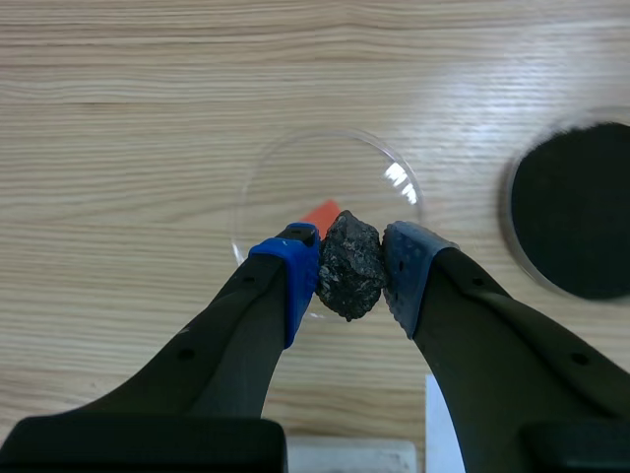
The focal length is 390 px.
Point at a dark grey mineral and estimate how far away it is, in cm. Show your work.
Pixel: (352, 278)
Opposite edges: (326, 306), (375, 229)
Apparent size = sqrt((375 - 326)**2 + (306 - 229)**2) = 91 px
True size ~ 3.4 cm
Distance = focal length * true size / apparent size = 390 * 3.4 / 91 = 14.6 cm
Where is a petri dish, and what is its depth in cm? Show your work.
Pixel: (313, 168)
Opposite edges: (234, 204), (411, 168)
Apparent size = sqrt((411 - 234)**2 + (204 - 168)**2) = 181 px
True size ~ 8.8 cm
Distance = focal length * true size / apparent size = 390 * 8.8 / 181 = 19.0 cm
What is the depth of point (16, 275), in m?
0.20
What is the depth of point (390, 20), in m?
0.19
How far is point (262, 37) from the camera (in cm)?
19.8
